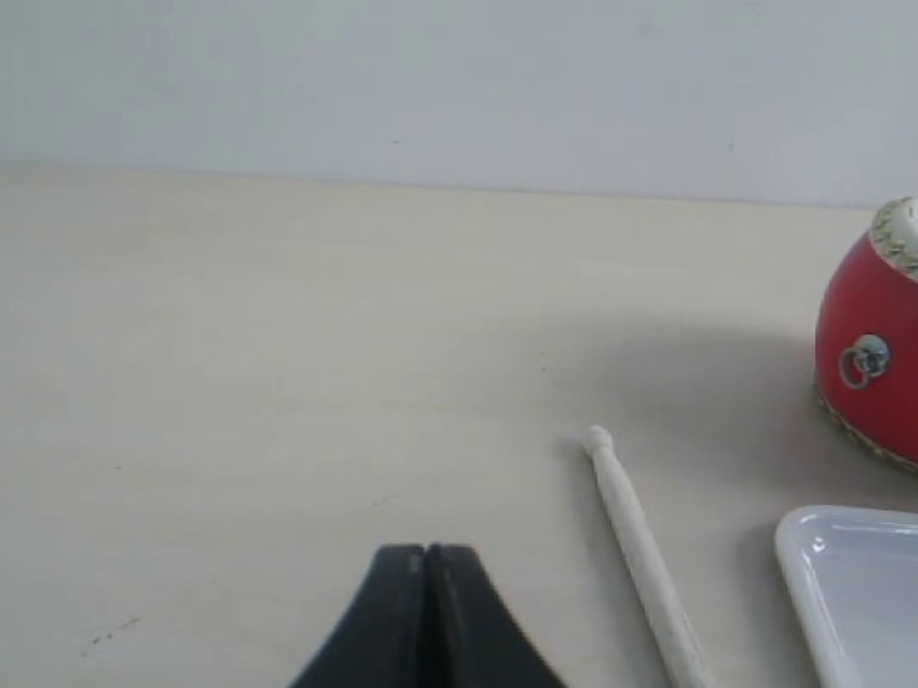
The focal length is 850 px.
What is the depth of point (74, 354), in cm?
47.1
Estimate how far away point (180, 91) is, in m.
0.66
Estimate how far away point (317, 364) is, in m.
0.48
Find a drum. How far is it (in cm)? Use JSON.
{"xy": [917, 342], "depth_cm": 39.0}
